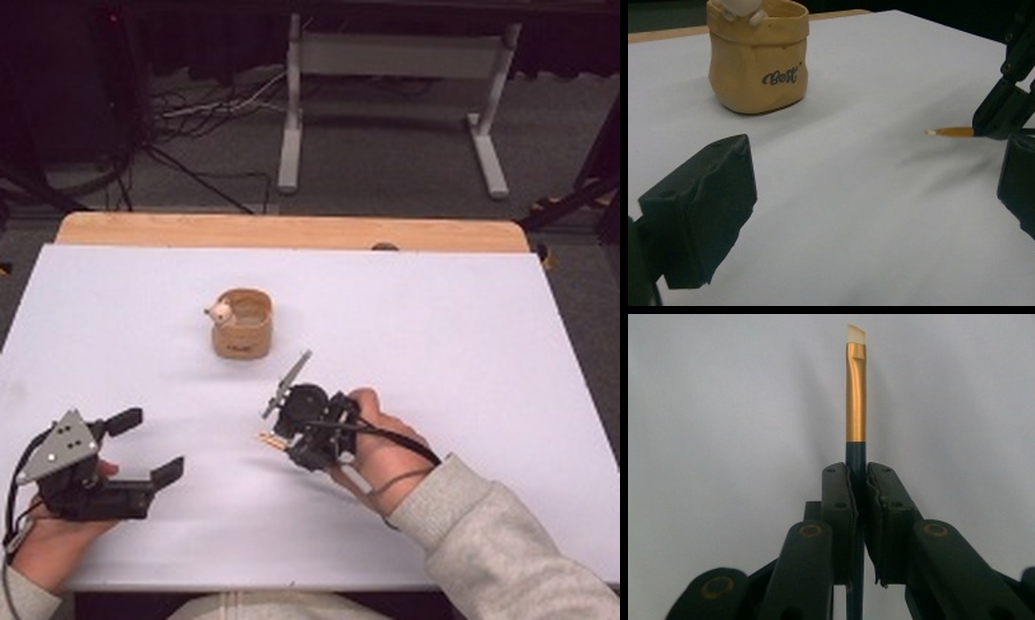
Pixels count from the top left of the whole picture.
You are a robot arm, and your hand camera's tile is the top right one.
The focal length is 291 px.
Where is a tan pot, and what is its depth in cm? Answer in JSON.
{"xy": [758, 56], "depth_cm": 21.7}
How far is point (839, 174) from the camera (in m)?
0.206
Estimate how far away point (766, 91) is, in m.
0.235
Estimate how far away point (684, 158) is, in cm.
19.8
